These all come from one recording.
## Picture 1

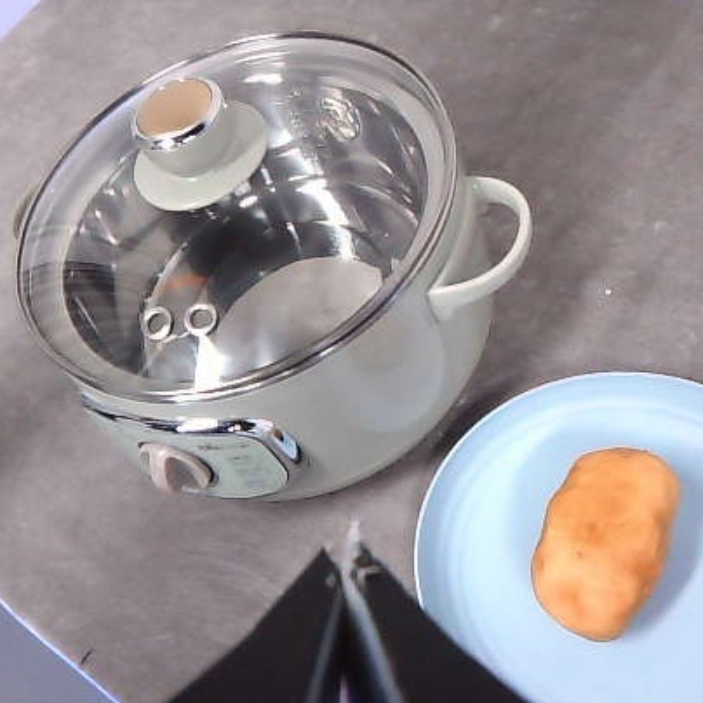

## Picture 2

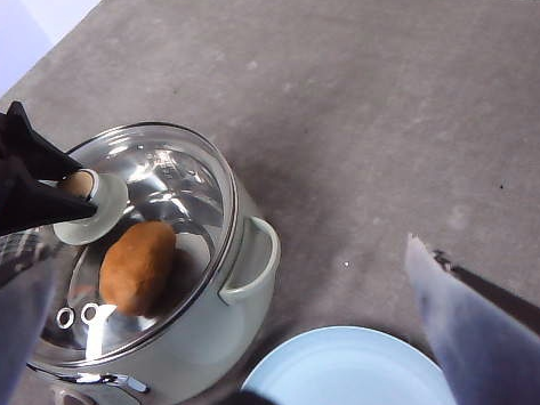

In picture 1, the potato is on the right.
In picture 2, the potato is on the left.
